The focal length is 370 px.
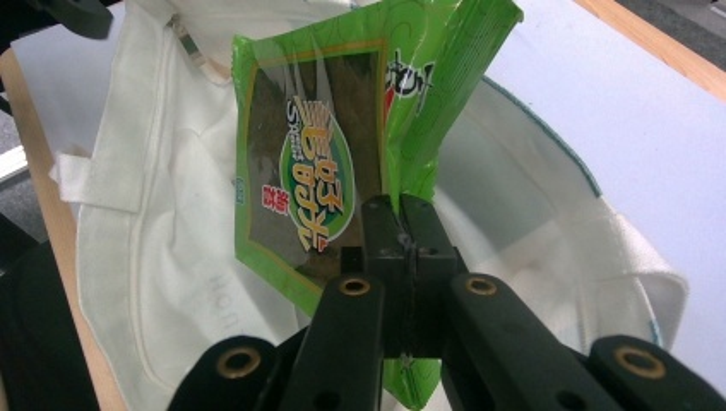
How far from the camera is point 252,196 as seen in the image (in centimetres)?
17.9

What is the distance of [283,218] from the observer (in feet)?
0.53

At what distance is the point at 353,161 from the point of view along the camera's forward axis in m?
0.11

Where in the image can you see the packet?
[317,172]

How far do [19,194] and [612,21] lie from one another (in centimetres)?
143.0

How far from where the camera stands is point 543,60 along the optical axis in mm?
345

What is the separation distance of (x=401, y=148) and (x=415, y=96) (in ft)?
0.05

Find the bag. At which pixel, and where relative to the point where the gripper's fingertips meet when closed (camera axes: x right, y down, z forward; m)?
(154, 223), offset (-0.134, 0.005, 0.112)

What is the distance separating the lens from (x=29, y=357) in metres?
0.35

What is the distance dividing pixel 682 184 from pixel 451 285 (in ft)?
1.04

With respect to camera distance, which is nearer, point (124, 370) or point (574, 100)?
point (124, 370)

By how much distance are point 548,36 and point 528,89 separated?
74 mm

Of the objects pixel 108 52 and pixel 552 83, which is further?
pixel 108 52

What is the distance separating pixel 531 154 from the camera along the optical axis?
0.17 m

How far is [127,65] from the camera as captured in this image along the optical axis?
21.0 cm

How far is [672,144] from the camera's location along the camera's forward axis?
30.1cm

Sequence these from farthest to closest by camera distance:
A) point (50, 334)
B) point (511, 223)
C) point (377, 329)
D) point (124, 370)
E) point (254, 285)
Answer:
point (50, 334), point (254, 285), point (511, 223), point (124, 370), point (377, 329)

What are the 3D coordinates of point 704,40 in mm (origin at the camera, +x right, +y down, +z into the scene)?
(1099, -529, 1191)

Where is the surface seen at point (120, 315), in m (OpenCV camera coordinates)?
(-0.122, 0.056, 0.187)
